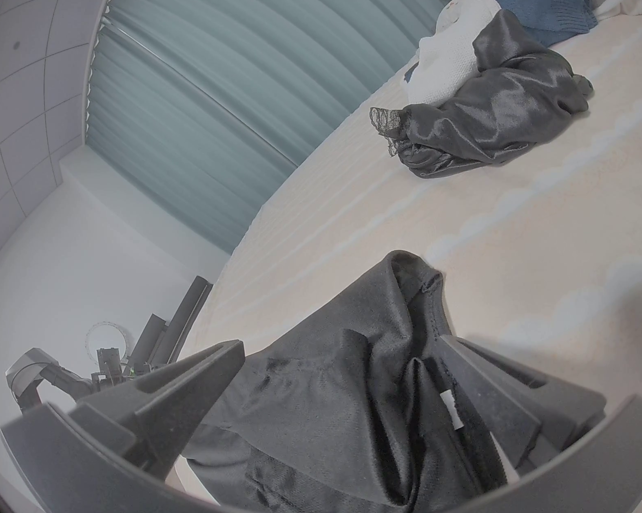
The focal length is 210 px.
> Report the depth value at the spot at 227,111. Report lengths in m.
1.30
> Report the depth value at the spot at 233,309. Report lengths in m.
0.53
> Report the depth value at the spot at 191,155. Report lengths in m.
1.62
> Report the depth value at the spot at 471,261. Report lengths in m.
0.11
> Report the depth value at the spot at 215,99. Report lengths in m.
1.23
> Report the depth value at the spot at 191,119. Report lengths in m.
1.36
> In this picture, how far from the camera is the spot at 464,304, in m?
0.10
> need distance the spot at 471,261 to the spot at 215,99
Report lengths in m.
1.83
